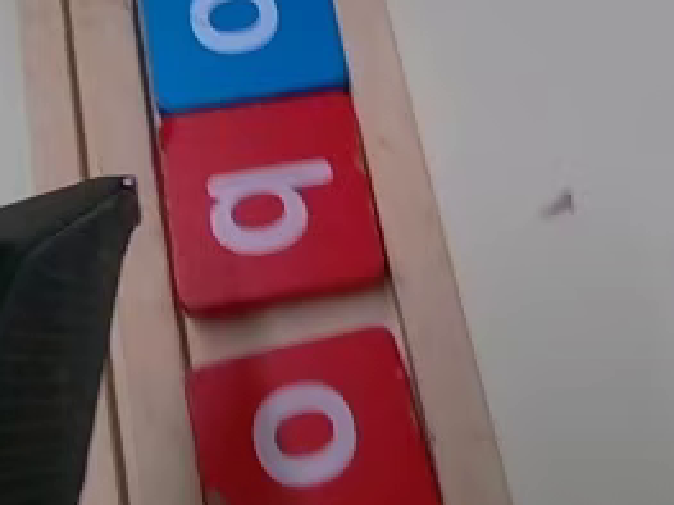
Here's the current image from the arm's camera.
The spot at x=621, y=352 sits 15 centimetres from the camera.
The spot at x=375, y=390 sits 14 centimetres from the camera.
The spot at x=272, y=24 sits 15 centimetres from the camera.
The spot at x=360, y=283 sits 14 centimetres from the camera.
